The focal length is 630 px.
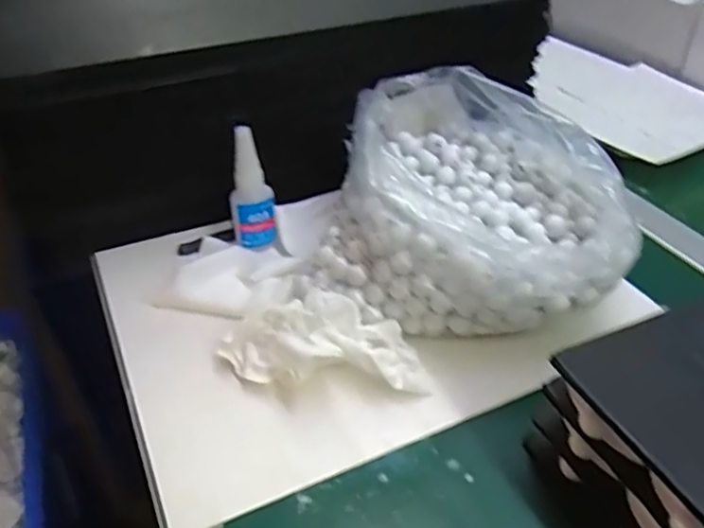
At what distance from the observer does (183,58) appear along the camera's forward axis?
47.4 cm

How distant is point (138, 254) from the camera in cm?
54.1

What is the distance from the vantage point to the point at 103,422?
94.3cm

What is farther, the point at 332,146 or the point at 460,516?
the point at 332,146

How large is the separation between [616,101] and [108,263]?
1.987 feet

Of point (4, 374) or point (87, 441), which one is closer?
point (4, 374)

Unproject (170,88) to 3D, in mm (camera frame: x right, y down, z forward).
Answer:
(-139, -135, 487)

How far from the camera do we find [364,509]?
35.7 centimetres

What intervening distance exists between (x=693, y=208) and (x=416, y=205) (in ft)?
1.14

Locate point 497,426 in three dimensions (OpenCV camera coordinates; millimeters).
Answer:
(92, 103, 402)

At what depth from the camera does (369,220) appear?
0.45m

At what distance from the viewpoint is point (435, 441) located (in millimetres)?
393

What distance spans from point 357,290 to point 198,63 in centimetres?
21.1

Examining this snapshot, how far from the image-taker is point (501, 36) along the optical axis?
0.59 m

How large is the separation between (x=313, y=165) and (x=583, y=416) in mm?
350

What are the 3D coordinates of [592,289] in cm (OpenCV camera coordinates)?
(16.0, 1.7, 42.1)

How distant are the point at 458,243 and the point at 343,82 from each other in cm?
22.0

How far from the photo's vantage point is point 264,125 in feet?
1.80

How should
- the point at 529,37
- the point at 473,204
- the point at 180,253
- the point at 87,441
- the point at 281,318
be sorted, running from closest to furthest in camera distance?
the point at 281,318, the point at 473,204, the point at 180,253, the point at 529,37, the point at 87,441

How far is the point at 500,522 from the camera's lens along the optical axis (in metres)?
0.35

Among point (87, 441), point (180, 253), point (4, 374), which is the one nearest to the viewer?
point (180, 253)

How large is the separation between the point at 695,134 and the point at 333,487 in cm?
53.5
